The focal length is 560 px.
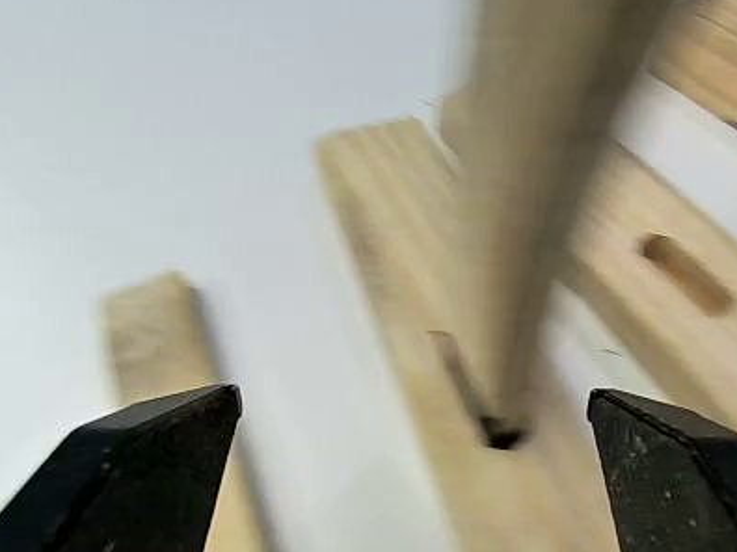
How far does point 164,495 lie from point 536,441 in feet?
0.297

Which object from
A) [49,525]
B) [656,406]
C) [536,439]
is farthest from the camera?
[536,439]

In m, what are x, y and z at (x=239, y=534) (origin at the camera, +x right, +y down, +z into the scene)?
(-0.031, 0.062, 0.133)

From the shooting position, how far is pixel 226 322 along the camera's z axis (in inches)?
7.22

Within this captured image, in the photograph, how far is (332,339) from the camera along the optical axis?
0.175m

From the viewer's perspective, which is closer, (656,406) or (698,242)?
(656,406)

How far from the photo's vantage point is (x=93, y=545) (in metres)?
0.061

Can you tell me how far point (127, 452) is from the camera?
6.8cm

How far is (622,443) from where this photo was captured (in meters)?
0.080

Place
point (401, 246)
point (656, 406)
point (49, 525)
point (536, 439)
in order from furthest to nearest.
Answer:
point (401, 246) > point (536, 439) > point (656, 406) > point (49, 525)

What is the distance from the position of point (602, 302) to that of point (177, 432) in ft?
0.417

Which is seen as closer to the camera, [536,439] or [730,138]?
[536,439]

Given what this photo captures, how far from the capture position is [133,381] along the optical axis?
16.4cm

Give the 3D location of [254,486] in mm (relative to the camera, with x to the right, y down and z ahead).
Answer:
(-30, 55, 146)

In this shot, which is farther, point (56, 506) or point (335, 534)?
point (335, 534)

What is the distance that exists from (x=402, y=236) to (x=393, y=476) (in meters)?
0.077

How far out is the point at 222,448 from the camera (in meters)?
0.094

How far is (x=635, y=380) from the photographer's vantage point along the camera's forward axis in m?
0.151

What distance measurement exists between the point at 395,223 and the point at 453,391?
0.213ft

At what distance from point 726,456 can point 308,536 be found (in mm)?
104

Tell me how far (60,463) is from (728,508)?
0.245 feet

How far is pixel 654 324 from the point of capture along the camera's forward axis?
0.489 feet

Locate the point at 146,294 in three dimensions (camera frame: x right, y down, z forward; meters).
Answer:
(-0.069, 0.007, 0.185)
